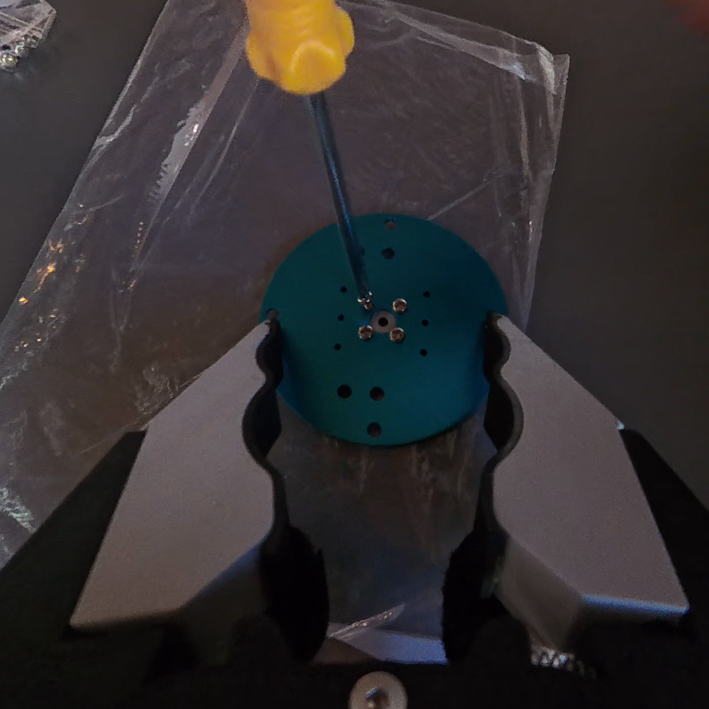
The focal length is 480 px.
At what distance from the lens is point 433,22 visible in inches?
7.85

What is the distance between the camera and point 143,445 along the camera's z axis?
9.0 cm

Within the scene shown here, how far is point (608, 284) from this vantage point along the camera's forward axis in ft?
0.512

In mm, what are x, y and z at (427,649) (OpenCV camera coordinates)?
(21, 81, 129)

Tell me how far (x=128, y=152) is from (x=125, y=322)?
0.071 meters

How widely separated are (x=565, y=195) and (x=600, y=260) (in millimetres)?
28

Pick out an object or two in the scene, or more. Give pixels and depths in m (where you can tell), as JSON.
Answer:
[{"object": "clear plastic bag", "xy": [200, 240]}, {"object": "teal round metal disc", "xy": [411, 378], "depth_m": 0.145}]

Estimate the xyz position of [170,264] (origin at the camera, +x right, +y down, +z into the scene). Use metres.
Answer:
(-0.064, -0.032, 0.178)

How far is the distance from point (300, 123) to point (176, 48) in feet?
0.221

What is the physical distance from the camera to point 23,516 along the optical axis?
15.5cm

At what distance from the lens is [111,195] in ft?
0.622

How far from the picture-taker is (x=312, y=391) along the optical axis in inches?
5.74

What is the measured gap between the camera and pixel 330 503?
0.145m

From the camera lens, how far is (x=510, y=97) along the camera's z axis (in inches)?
7.24

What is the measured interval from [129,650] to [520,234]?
15.7cm
